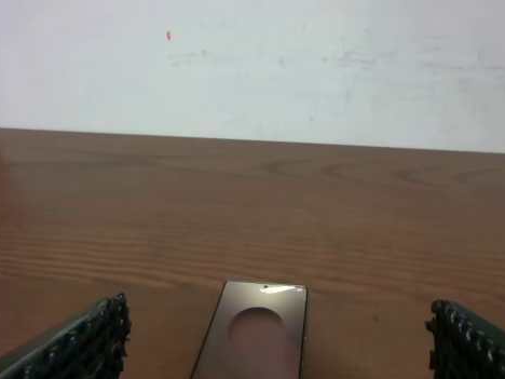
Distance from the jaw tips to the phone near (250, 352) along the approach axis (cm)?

11.0

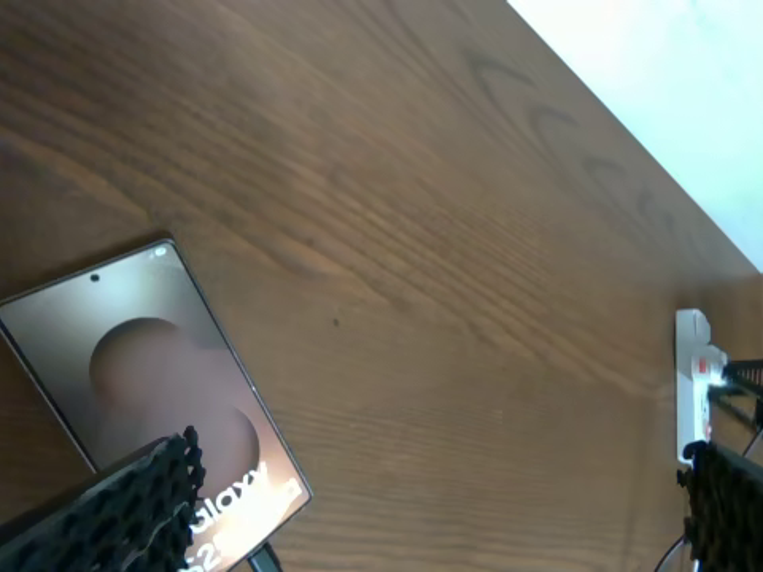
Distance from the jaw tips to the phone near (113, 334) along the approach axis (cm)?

12.8

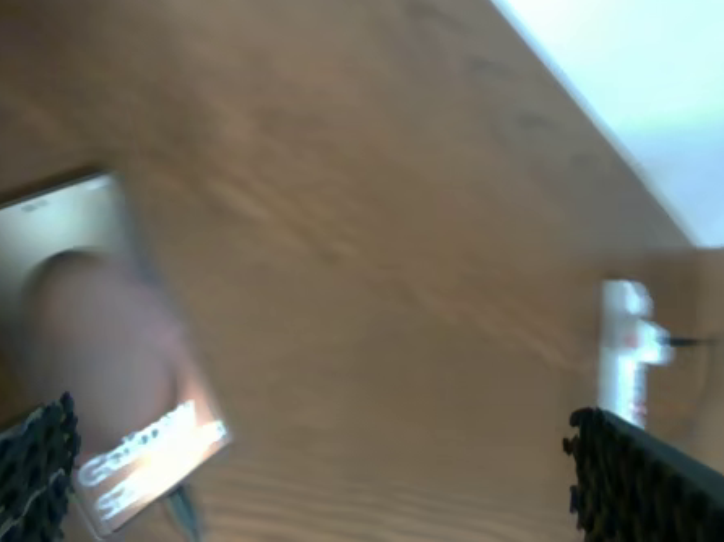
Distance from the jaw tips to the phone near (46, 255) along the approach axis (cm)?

14.3

